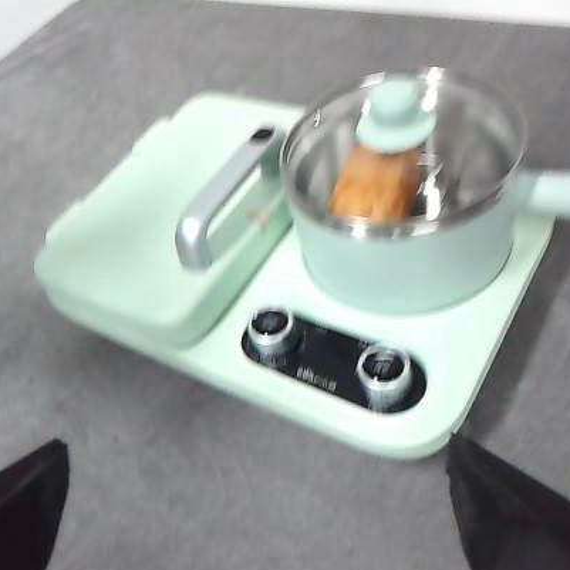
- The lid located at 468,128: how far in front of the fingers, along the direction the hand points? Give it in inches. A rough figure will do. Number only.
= 14
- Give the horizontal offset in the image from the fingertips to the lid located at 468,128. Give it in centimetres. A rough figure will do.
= right: 15
